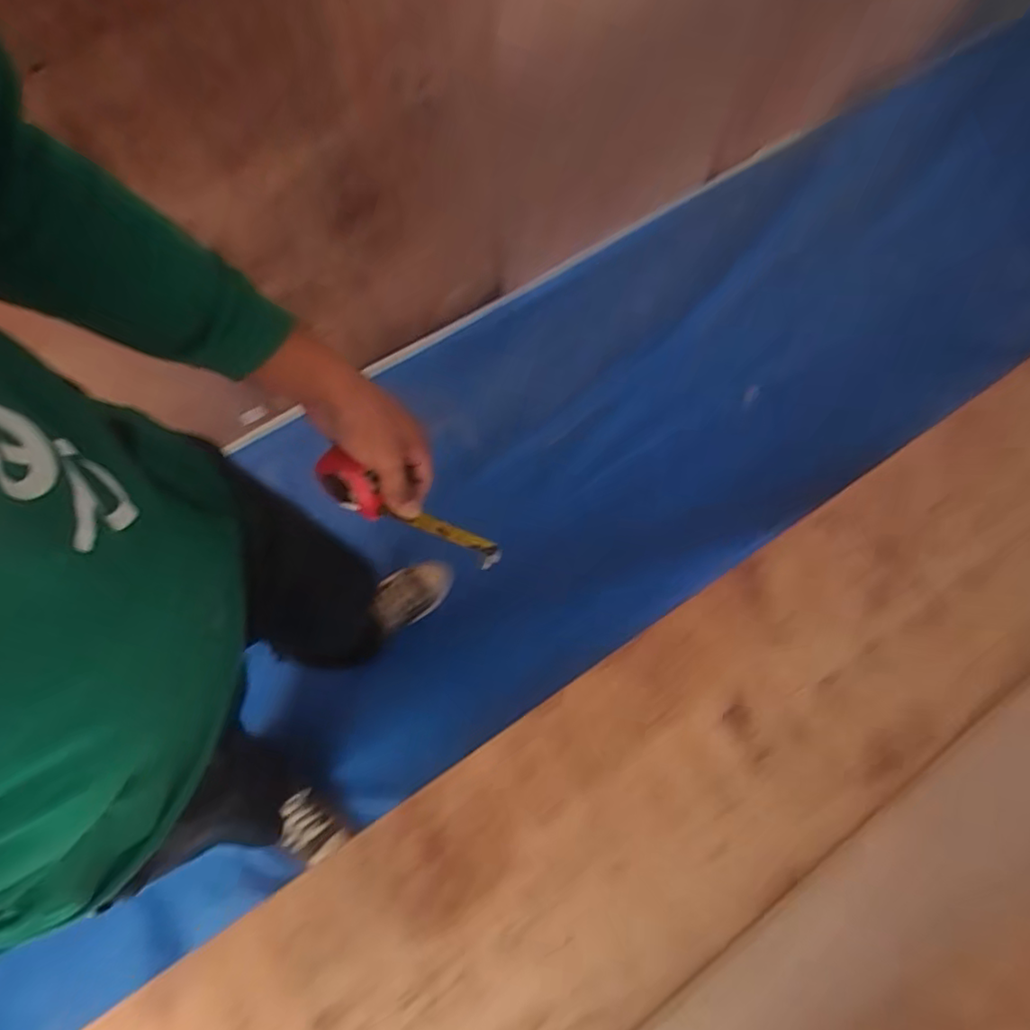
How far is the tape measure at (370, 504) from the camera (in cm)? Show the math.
Edges: (317, 461), (490, 568)
Actual size ≈ 17.9 cm
Apparent size = √((490 − 317)² + (568 − 461)²) = 203 px
Focal length ≈ 620 px
Depth = focal length × actual size / apparent size = 620 × 17.9 / 203 = 54.7 cm
